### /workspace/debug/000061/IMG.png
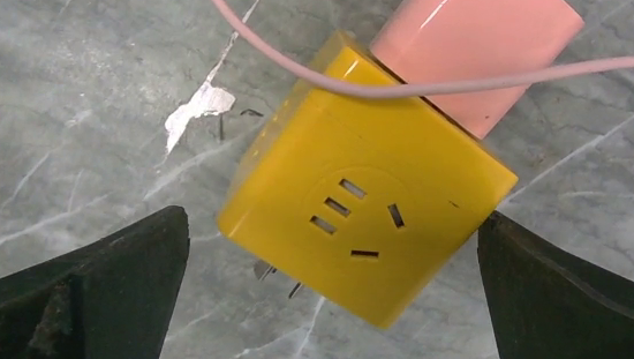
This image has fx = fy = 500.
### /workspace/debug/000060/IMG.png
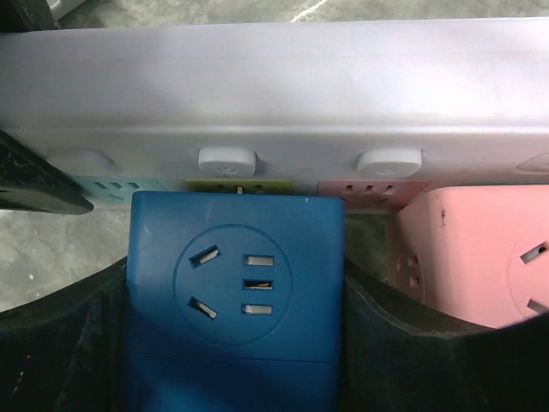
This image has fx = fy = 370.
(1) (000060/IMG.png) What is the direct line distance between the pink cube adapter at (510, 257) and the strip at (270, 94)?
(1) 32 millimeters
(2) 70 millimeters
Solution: 2
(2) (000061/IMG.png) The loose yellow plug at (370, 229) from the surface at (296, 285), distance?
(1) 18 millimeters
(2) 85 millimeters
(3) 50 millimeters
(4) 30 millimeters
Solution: 2
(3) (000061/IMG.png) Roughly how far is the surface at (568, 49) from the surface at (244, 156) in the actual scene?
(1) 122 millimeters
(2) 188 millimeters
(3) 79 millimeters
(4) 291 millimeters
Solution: 1
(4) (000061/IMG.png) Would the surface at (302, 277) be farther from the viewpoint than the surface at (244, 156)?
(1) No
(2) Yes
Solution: 1
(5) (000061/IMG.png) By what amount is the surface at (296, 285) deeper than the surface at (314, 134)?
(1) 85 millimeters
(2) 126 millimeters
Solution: 1
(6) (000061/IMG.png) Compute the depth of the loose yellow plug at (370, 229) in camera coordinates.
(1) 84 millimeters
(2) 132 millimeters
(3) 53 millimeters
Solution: 2
